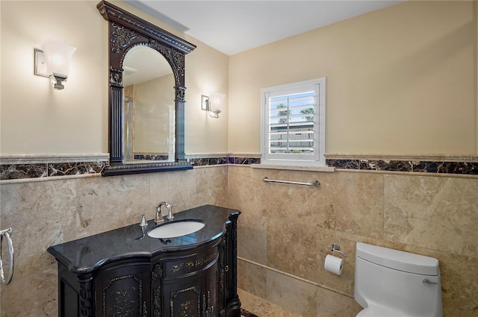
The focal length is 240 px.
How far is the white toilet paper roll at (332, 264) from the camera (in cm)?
185.1
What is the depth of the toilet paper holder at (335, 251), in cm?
195.9
